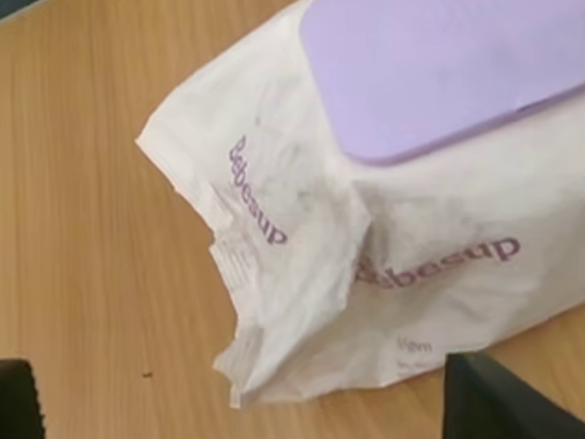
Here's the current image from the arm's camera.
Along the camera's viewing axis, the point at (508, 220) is 0.174 m out.
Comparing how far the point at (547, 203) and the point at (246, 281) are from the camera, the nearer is the point at (547, 203).
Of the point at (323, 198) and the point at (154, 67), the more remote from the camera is the point at (154, 67).
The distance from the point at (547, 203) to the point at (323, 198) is 0.058 m.
